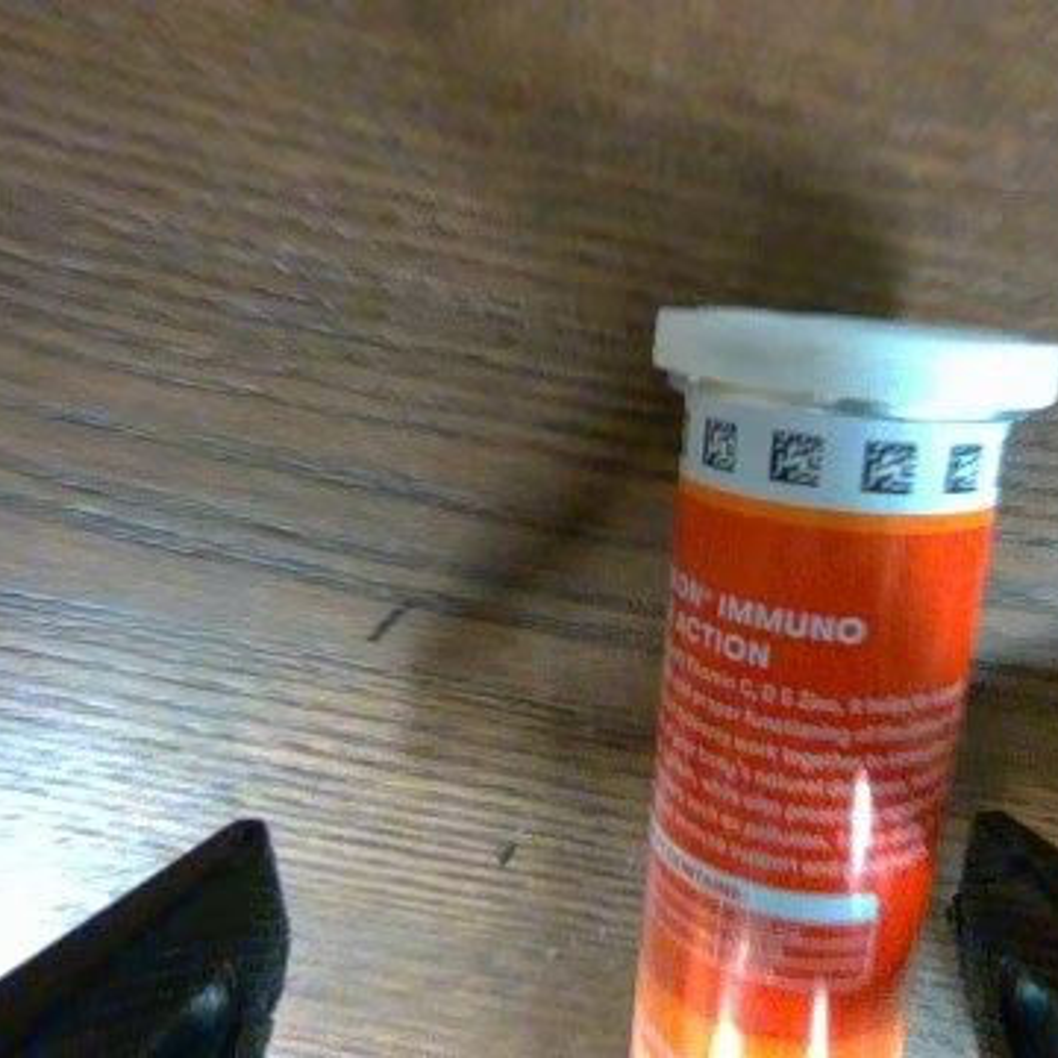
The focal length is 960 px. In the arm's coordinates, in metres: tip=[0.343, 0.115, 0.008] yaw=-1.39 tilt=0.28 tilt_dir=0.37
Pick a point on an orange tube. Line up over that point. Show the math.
Orange tube: pixel (818, 768)
Going straight down, the gripper lands at: (621, 865)
Offset right in the picture ≈ 0.016 m
Offset up in the picture ≈ 0.017 m
Picture right, in the arm's axes = (cos(yaw), sin(yaw)) = (cos(-1.39), sin(-1.39)) = (0.180, -0.984)
Picture up, in the arm's axes = (-sin(yaw), cos(yaw)) = (0.984, 0.180)
Move = offset right × picture right + offset up × picture up = 0.016 × (0.180, -0.984) + 0.017 × (0.984, 0.180) = (0.020, -0.013) m
New position = tip + move = (0.343, 0.115) + (0.020, -0.013) = (0.363, 0.102) m
Distance to move = √(0.020² + (-0.013)²) = 0.024 m
Lined up already (within 0.02 m)? 0.024 ≥ 0.02, so no
